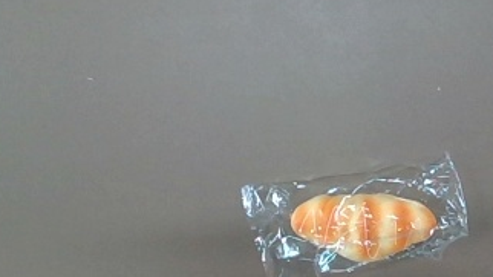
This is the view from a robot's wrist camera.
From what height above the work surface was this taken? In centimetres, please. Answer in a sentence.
It's 55.8 cm up.

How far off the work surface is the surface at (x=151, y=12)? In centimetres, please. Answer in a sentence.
It's 0.0 cm up.

